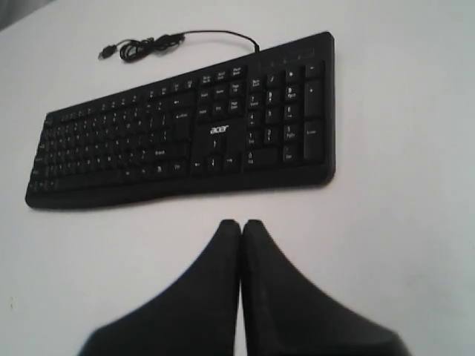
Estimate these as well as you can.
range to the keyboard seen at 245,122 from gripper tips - 9 in
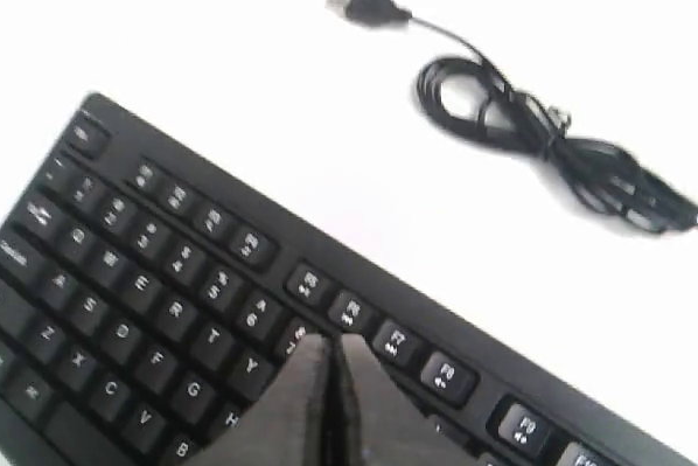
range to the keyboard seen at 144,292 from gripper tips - 5 in
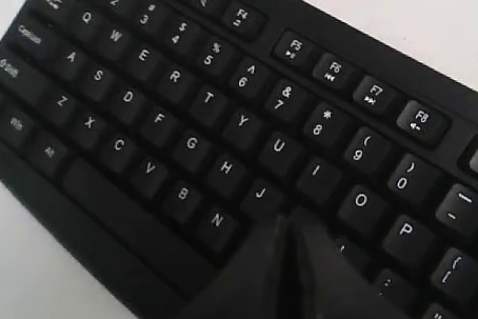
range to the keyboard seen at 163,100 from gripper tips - 5 in
